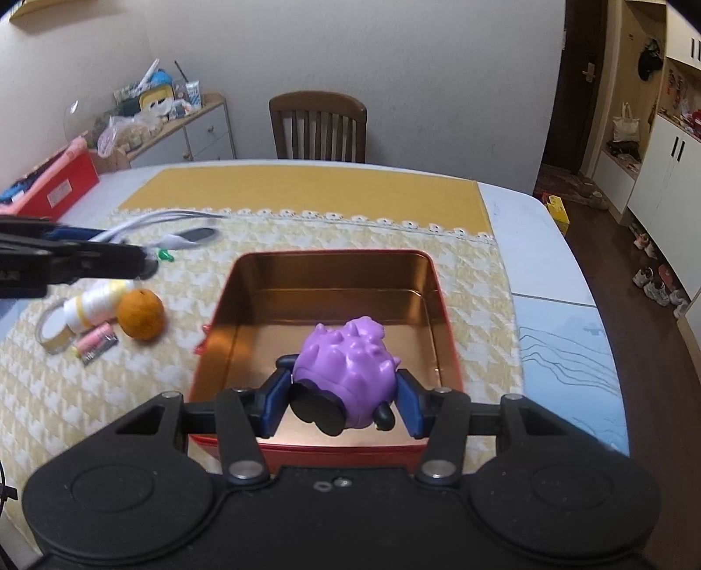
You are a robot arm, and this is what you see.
Looking through the camera, the pink battery seen at [93, 344] is about twenty-nine centimetres away.
The camera sees the orange ball seen at [141, 320] at a depth of twenty-eight centimetres.
The distance of the surface at [242, 423] from the pink battery seen at [93, 344] is about thirty-four centimetres.
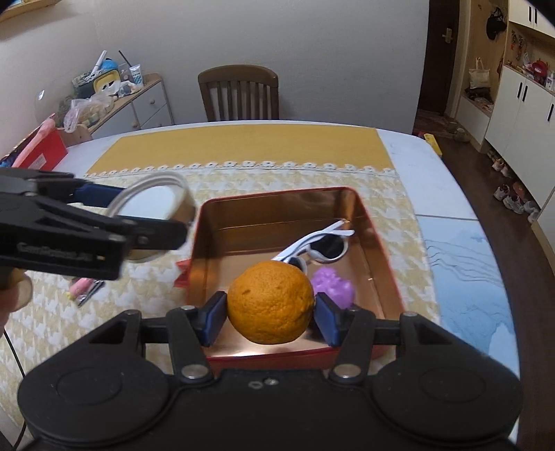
Looking through the camera, the purple toy seen at [335, 286] is about twenty-two centimetres away.
The camera sees the surface at [292, 309] at a depth of twelve centimetres.
The distance of the purple toy seen at [335, 286] from the red tin seen at [378, 243] is about six centimetres.
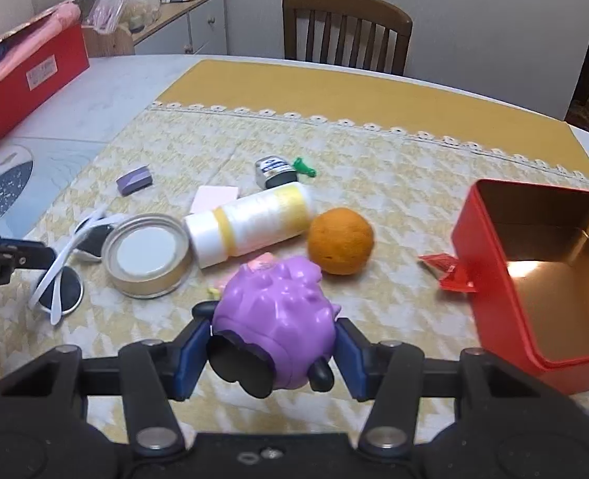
Looking through the camera, the red wrapper seen at [448, 270] is about thirty centimetres away.
The camera sees the surface at [139, 363] at a depth of eight centimetres.
The distance of the sunglasses seen at [64, 289] from the open red tin box seen at [516, 339] is about thirty-five centimetres.
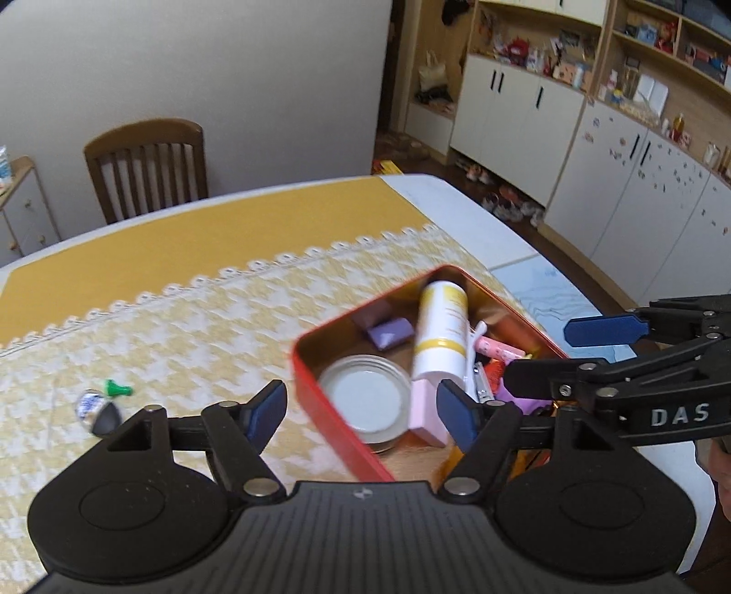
Looking through the camera, the red tin seen at [337, 439] is about twenty-two centimetres away.
The camera sees the purple block seen at [389, 331] at a depth of thirty-one centimetres.
The distance of the pink block seen at [425, 411] from the white-and-yellow bottle seen at [441, 336] is about six centimetres.
